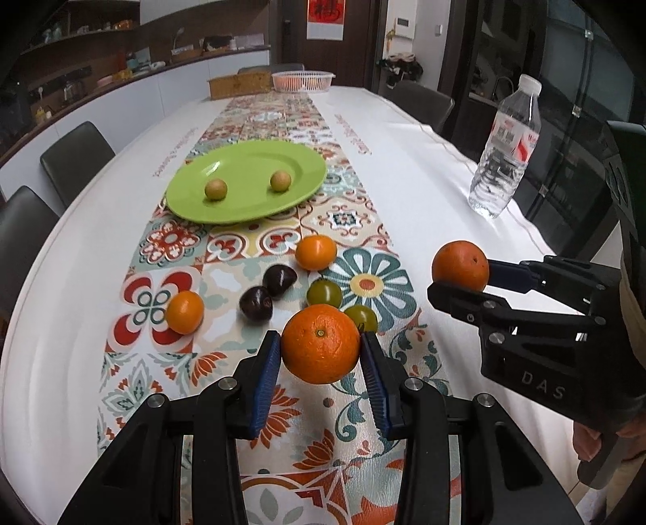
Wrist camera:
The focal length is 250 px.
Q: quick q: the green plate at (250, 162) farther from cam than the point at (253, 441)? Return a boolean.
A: True
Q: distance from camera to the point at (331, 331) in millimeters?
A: 108 mm.
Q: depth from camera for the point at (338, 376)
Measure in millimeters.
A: 109 mm.
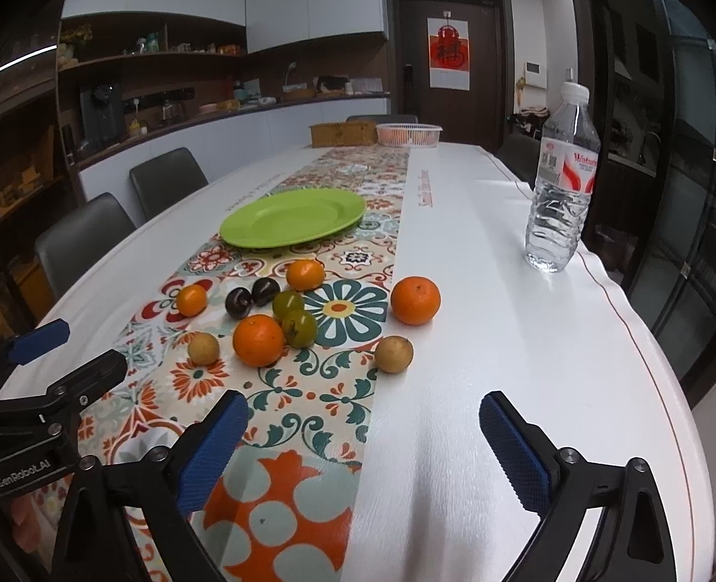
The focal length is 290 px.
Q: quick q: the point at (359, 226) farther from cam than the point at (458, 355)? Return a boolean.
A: True
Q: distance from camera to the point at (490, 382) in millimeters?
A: 186 mm.
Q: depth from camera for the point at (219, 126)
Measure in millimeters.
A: 1357 mm.
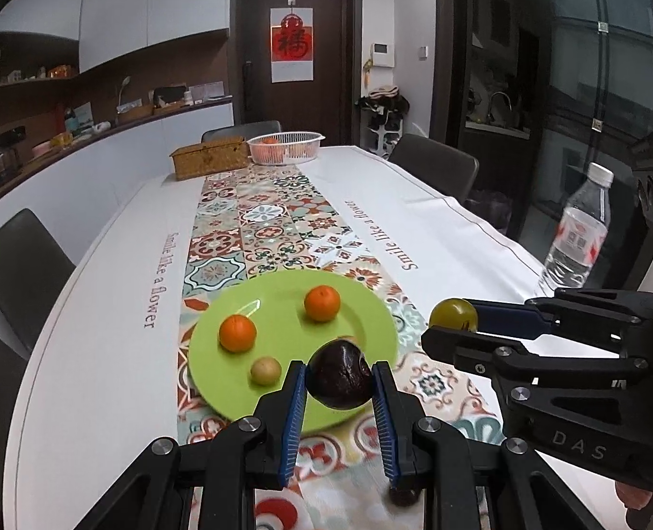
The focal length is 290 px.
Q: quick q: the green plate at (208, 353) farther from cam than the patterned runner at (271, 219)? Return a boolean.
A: False
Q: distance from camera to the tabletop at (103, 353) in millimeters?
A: 287 mm.
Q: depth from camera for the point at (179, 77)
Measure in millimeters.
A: 1534 mm.
